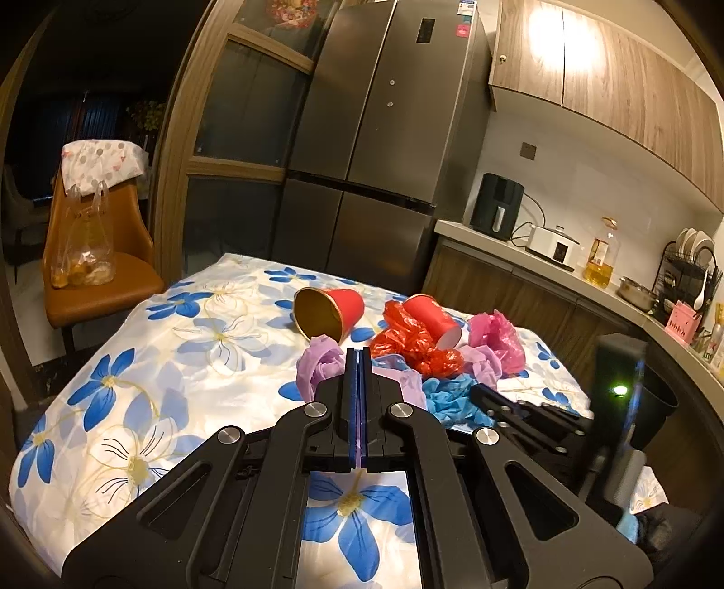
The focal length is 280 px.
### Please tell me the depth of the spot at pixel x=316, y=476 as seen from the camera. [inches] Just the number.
6.4

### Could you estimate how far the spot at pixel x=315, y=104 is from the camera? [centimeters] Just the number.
103.2

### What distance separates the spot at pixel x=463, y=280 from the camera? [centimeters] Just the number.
101.5

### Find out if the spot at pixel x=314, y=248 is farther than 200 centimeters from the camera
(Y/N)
N

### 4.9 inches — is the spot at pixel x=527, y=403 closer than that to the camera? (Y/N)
N

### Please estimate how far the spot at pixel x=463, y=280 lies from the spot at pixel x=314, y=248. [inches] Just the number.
25.0

